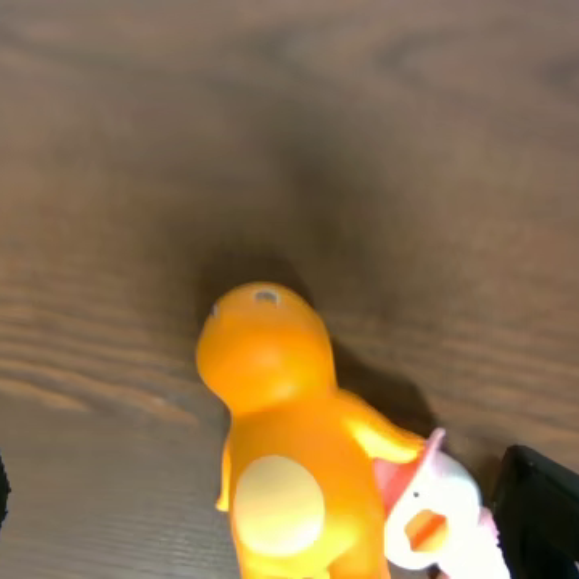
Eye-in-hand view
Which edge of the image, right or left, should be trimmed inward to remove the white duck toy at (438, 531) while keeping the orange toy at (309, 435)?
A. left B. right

B. right

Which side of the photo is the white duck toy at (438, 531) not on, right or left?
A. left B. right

A. left

